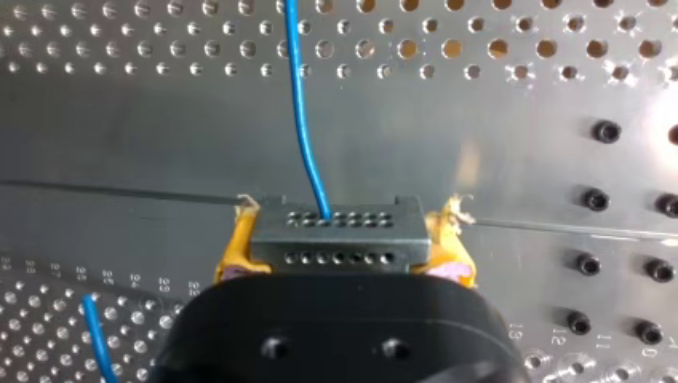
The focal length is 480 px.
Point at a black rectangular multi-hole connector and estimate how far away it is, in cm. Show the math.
Position in the image: (373, 236)
Edge pixels: (253, 235), (427, 235)
Apparent span = 427 - 253 = 174 px
Physical span ≈ 4.1 cm
Depth = focal length · physical span / apparent span = 480 · 4.1 / 174 = 11.3 cm
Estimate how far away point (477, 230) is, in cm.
23.3
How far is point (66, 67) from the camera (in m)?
0.274
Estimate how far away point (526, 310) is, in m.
0.236
